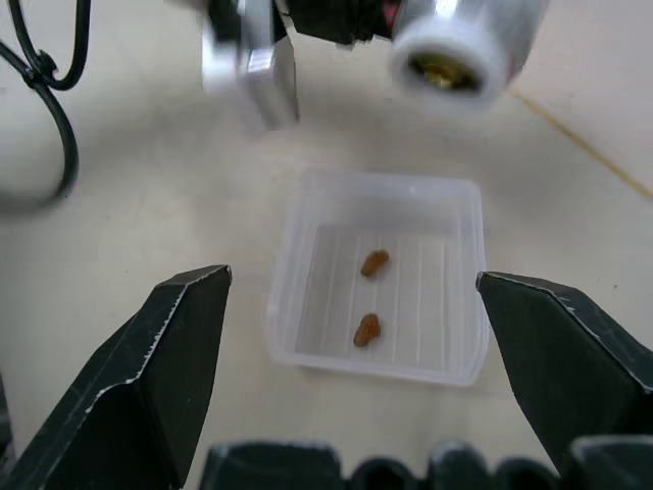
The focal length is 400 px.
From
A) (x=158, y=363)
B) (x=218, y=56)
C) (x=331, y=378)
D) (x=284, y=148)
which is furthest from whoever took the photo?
(x=284, y=148)

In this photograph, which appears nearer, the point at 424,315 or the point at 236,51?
the point at 236,51

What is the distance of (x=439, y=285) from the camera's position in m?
0.239

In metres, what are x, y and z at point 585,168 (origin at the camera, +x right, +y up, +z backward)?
(0.187, 0.053, -0.280)

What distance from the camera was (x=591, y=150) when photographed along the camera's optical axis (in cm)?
28.8

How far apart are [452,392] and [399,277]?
0.070 m

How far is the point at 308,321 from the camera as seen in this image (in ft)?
0.756

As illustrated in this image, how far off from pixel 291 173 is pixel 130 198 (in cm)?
11.3

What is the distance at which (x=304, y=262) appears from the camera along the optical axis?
0.818 feet

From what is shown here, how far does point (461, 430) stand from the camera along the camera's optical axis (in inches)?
7.65

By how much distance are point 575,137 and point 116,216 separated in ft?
1.094

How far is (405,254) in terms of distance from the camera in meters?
0.250

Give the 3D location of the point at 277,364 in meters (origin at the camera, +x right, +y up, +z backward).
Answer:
(-0.023, -0.065, -0.217)

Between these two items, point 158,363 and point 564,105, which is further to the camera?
point 564,105

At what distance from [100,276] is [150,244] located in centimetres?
3.5

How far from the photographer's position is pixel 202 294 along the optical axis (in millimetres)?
83

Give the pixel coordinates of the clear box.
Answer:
(381, 351)

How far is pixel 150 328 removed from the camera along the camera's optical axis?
66mm
